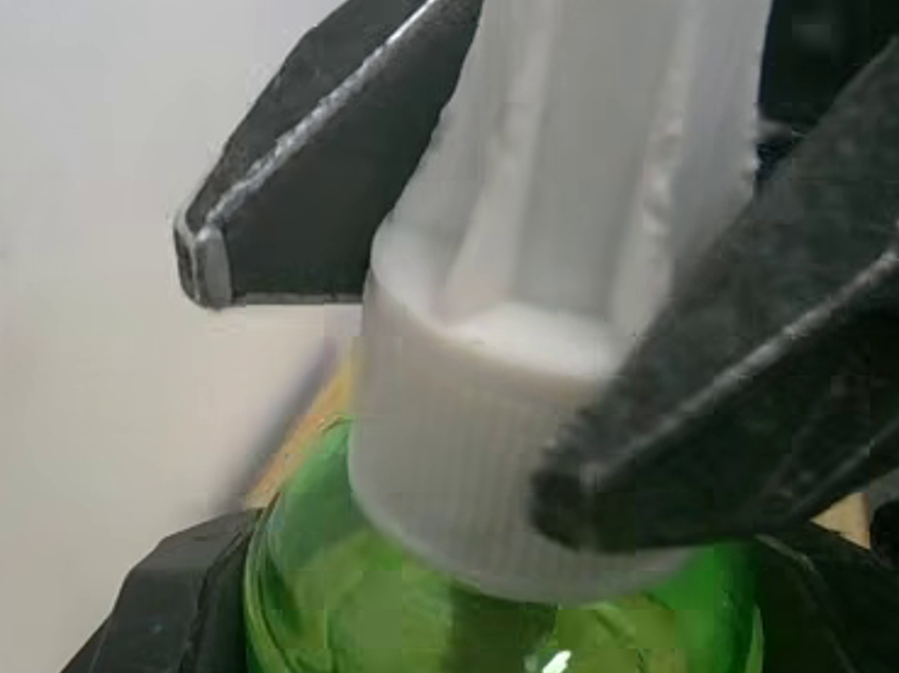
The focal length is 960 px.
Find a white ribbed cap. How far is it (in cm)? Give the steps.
Position in the image: (588, 162)
Edges: (407, 190), (703, 248)
Apparent span = sqrt((703 - 407)**2 + (248 - 190)**2) = 302 px
Real span ~ 1.8 cm
Distance = focal length * real span / apparent span = 960 * 1.8 / 302 = 5.7 cm
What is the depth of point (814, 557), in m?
0.074
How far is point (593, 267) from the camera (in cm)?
5.5
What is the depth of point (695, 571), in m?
0.071
